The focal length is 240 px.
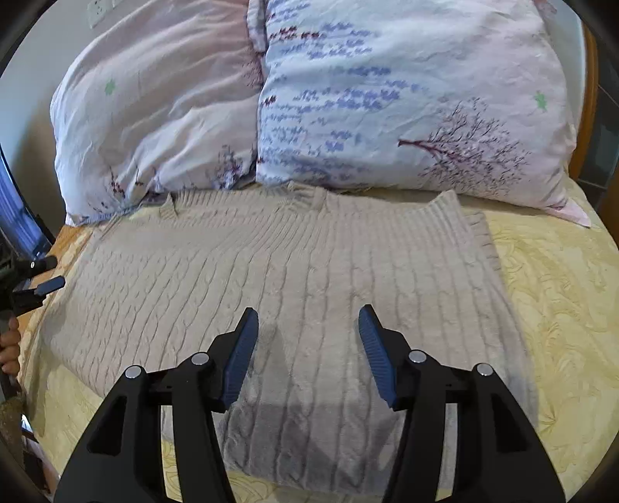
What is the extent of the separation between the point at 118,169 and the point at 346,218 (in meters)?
0.329

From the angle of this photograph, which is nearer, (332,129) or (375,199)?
(332,129)

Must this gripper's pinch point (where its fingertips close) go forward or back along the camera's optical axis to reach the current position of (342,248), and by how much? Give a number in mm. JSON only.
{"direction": "forward", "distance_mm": 44}

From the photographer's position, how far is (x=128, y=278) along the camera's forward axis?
0.174 m

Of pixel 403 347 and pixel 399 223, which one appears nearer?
pixel 403 347

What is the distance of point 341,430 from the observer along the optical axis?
0.087 metres

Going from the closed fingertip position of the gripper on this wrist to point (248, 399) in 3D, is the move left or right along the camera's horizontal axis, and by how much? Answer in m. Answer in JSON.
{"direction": "left", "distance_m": 0.032}

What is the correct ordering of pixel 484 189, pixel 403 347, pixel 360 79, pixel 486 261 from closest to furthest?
pixel 403 347 < pixel 486 261 < pixel 360 79 < pixel 484 189

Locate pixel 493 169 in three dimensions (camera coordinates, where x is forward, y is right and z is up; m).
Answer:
(0.165, 0.173, 0.077)

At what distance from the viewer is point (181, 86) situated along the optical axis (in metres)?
0.204

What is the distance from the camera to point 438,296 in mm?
131

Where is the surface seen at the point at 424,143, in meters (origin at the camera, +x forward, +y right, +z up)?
(0.175, 0.101, 0.094)

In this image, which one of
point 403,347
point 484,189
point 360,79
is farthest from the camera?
point 484,189

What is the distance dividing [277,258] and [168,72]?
262mm

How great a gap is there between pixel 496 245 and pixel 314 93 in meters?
0.219

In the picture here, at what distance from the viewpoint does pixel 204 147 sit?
0.780 feet

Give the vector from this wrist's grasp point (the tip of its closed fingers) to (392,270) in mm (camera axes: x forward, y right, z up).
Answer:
(22, 54, 24)

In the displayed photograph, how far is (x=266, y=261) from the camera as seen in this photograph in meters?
0.173

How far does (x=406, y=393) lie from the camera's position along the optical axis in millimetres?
63

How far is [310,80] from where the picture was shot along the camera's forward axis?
7.07 inches

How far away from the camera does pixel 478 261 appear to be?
0.140m

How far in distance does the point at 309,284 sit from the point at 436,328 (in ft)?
0.272

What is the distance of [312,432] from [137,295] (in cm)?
16.6

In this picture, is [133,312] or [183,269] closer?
[133,312]

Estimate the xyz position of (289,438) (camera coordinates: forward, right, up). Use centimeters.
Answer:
(8.7, -0.9, -8.8)

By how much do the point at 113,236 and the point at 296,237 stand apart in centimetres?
25.6

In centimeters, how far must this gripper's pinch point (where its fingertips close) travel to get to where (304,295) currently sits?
1.8
